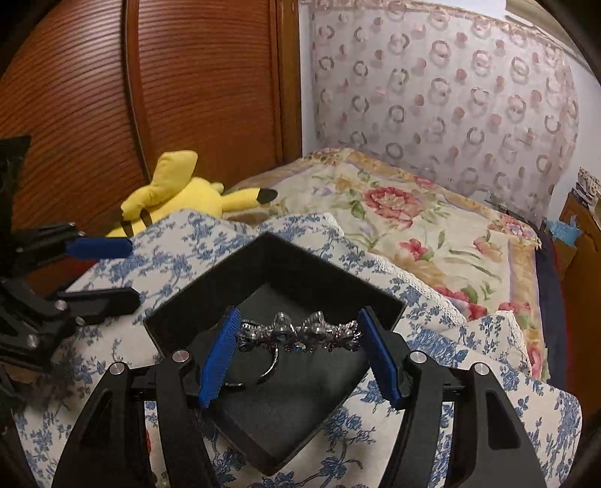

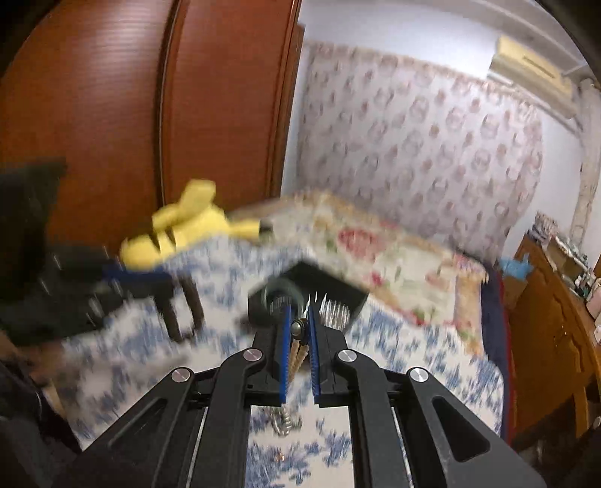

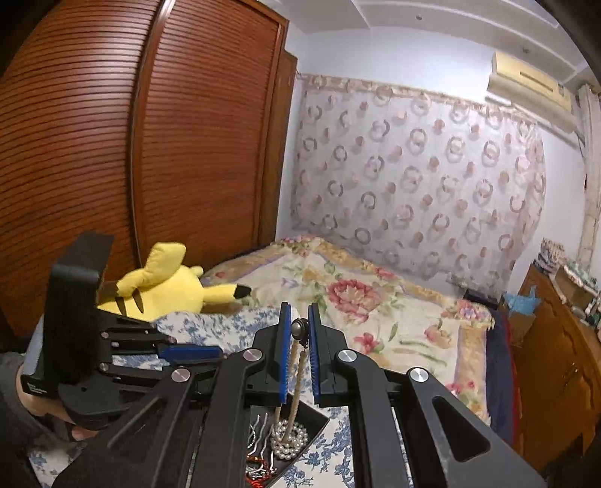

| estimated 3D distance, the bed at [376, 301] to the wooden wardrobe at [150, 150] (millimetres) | 1148 |
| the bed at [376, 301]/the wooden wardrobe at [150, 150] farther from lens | bed |
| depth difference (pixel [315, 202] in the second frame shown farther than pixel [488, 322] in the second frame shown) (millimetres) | 646 |
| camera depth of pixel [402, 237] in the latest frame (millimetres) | 1831 |
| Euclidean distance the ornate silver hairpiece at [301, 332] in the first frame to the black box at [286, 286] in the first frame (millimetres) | 98 |
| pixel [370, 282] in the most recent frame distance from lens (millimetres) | 1182 |
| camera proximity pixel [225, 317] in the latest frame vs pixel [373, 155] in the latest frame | pixel [225, 317] in the latest frame |
